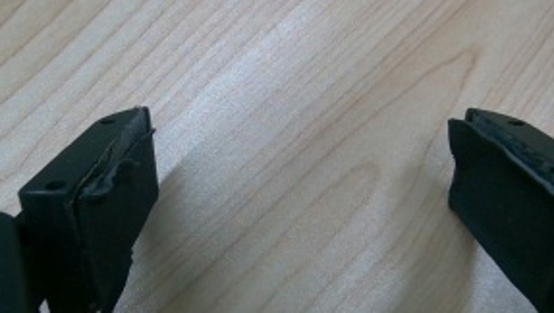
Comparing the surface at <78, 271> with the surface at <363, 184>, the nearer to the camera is the surface at <78, 271>.
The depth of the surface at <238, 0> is 127 mm.
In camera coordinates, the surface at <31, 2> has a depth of 126 mm.
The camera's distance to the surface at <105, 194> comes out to 66 mm.
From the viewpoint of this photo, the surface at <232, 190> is 103 mm away.
